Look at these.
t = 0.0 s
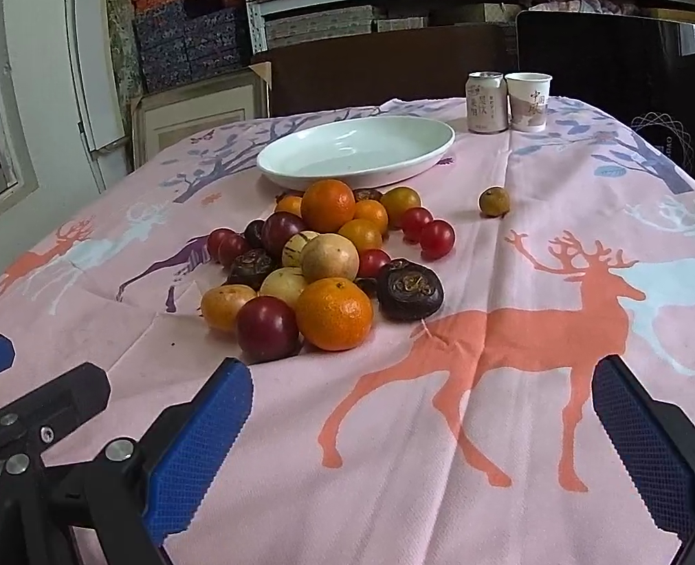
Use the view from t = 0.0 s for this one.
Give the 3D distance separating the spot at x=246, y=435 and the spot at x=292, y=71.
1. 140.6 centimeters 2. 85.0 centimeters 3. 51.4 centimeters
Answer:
1.
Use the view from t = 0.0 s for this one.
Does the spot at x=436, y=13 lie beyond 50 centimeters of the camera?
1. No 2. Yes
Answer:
2.
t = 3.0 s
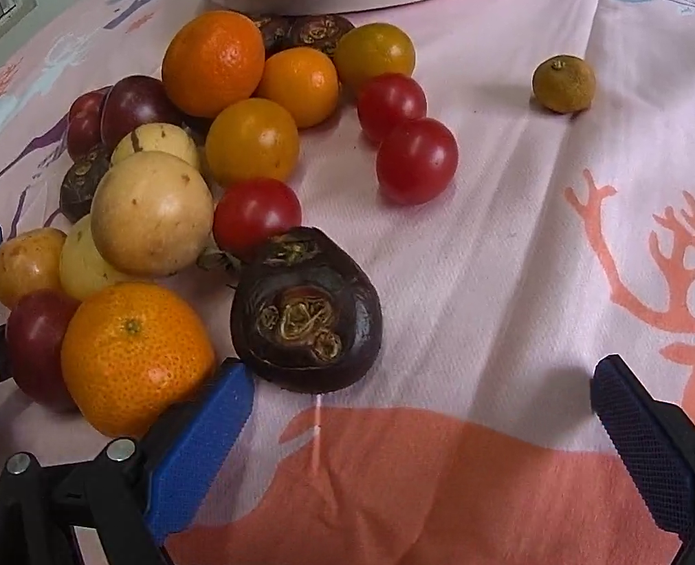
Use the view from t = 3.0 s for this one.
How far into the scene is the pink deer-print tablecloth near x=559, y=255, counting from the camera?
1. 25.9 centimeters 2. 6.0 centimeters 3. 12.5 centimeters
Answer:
3.
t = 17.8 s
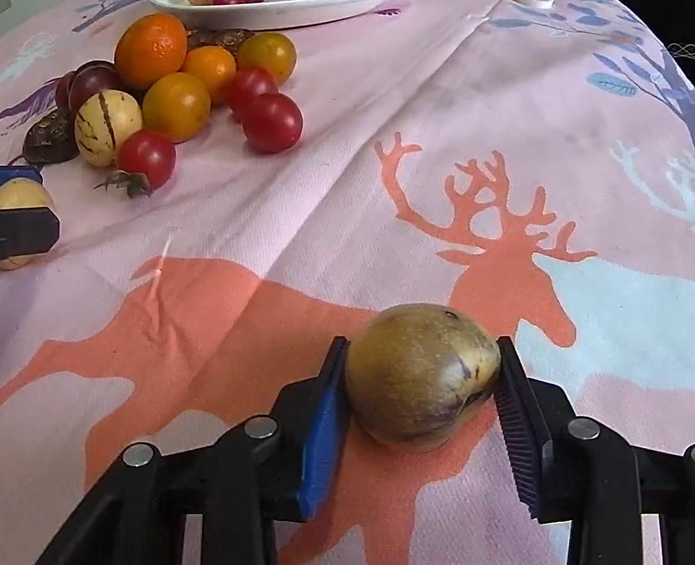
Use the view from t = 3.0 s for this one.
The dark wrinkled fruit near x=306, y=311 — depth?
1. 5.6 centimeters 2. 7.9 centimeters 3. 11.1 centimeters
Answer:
3.
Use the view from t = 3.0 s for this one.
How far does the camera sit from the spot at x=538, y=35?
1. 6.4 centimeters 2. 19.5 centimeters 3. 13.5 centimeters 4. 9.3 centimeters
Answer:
2.
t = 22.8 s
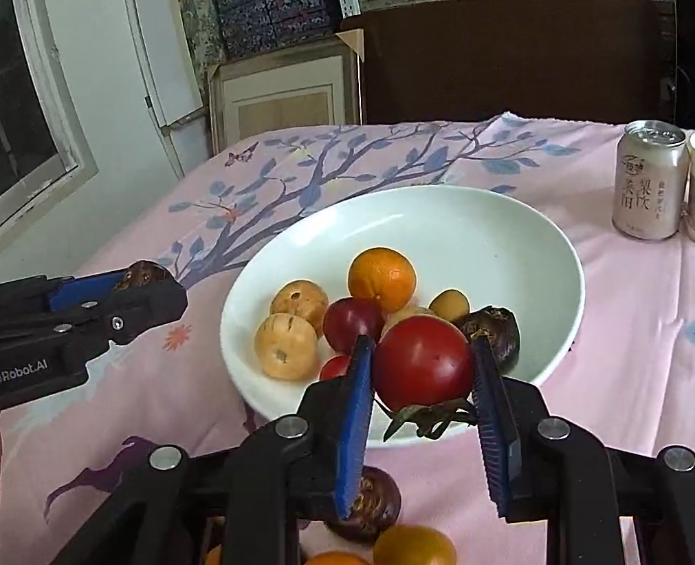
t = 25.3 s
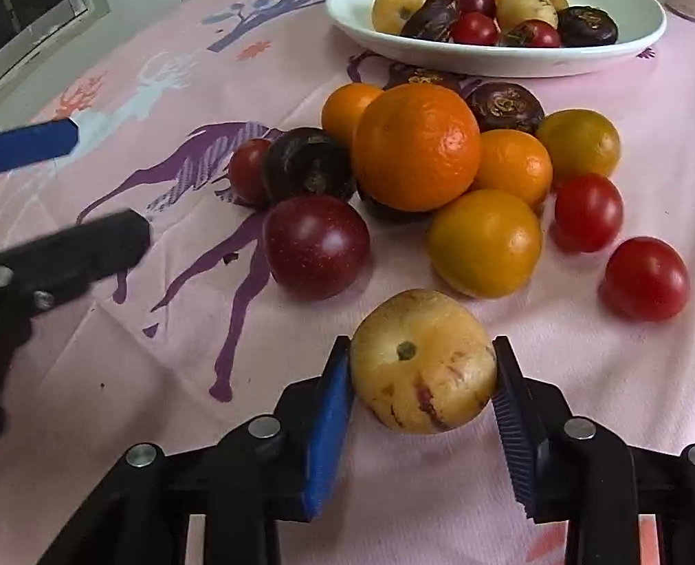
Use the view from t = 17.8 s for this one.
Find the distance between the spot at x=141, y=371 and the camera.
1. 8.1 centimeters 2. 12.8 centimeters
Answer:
2.
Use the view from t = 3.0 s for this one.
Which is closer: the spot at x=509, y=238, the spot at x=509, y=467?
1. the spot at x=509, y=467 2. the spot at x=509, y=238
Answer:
1.
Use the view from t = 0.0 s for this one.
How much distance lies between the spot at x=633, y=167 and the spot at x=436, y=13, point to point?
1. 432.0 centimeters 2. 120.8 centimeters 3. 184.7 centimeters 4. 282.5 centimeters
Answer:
2.
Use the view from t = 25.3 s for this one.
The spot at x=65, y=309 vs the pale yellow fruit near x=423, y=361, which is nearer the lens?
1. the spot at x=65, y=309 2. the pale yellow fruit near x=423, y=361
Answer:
2.
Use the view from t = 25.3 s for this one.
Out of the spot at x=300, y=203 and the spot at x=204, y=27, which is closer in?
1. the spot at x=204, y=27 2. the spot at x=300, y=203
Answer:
2.
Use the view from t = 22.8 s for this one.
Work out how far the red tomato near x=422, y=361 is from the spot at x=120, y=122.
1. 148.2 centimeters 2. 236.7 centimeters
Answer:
1.
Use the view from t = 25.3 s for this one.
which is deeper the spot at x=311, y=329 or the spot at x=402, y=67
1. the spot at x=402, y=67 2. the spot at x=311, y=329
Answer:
1.
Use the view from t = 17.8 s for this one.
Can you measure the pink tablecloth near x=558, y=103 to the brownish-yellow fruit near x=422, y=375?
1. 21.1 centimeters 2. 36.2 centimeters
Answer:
1.
